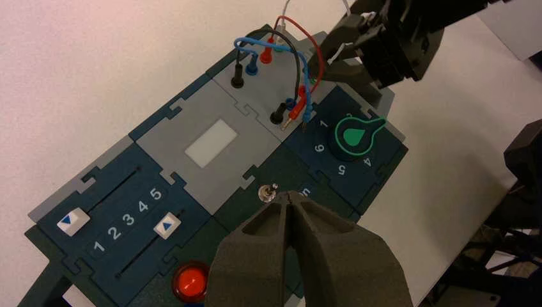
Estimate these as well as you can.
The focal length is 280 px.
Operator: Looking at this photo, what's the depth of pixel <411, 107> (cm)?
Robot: 43.6 centimetres
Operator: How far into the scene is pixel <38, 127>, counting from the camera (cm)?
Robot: 32.4 centimetres
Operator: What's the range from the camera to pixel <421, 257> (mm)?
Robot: 368 millimetres
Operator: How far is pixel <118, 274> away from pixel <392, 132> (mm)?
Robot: 304 millimetres
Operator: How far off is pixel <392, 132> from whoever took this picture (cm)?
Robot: 31.5 centimetres
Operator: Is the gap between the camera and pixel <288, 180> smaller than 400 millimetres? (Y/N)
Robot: Y
